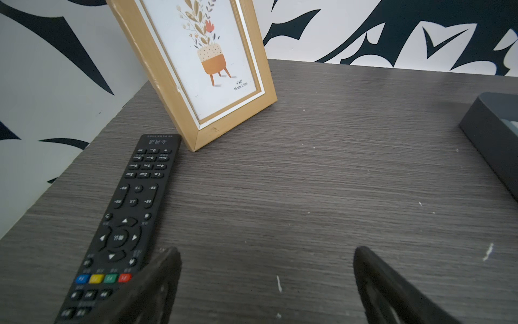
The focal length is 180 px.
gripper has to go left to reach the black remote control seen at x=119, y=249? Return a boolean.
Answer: True
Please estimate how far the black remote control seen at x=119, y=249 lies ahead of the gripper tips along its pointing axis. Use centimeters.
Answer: 3.3 centimeters
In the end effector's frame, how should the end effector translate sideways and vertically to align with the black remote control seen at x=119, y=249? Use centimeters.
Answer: Left: 11.3 centimeters / down: 3.7 centimeters
